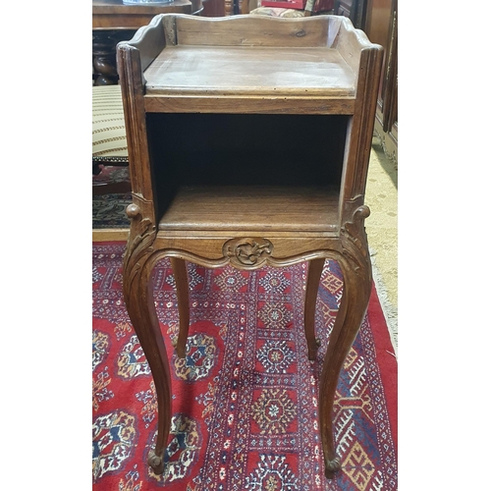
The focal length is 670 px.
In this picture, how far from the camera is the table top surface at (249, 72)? From where the picture was taken, the table top surface at (249, 72) is about 1.09 m away.
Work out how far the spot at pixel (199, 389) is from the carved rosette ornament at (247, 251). A string stretched from the spot at pixel (199, 389) to the carved rosette ornament at (247, 251) would measure 0.55 m.
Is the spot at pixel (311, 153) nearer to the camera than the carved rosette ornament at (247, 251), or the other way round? Looking at the carved rosette ornament at (247, 251) and the spot at pixel (311, 153), what sits nearer the lens is the carved rosette ornament at (247, 251).
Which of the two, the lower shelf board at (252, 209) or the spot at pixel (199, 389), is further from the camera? Between the lower shelf board at (252, 209) and the spot at pixel (199, 389), the one lying at greater depth is the spot at pixel (199, 389).
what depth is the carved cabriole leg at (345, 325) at The camera is separated from the carved cabriole leg at (345, 325) by 1.17 m.
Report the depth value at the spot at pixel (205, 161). The distance from the camera to the spot at pixel (205, 161) is 1.26 m.
